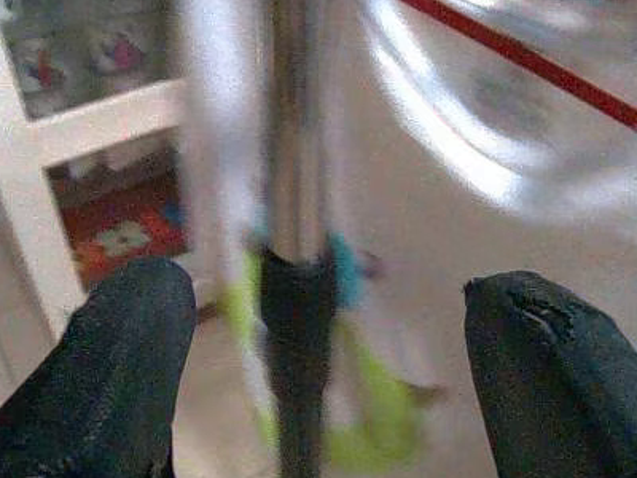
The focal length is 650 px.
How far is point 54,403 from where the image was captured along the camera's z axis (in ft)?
0.209

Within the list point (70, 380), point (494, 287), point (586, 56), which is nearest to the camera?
point (70, 380)

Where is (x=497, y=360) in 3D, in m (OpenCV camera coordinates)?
(0.024, 0.017, 0.091)

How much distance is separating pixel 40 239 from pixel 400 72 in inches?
25.13

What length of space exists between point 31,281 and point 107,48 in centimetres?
31.3

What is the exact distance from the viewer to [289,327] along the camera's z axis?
0.199 metres

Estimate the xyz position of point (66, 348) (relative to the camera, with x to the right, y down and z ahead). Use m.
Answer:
(-0.030, 0.013, 0.074)

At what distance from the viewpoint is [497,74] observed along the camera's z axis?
0.275m

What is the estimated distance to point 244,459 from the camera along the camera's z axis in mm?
905

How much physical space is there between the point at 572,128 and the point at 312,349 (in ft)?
0.463

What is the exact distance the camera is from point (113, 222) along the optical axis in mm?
948

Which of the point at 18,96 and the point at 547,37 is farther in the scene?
the point at 18,96

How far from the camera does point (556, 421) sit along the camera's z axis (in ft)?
0.241

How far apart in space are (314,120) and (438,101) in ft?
0.480

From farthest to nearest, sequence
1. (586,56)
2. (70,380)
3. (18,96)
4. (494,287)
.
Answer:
(18,96)
(586,56)
(494,287)
(70,380)

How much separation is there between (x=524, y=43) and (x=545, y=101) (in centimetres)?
2.4

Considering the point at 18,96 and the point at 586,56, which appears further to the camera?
the point at 18,96

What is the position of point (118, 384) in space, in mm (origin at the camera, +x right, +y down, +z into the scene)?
(-21, 15, 67)

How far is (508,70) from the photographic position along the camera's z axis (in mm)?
271

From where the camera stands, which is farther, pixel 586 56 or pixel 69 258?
pixel 69 258

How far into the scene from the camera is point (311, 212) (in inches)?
6.90

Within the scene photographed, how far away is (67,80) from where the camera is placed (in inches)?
30.14

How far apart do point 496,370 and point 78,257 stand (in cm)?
90.6
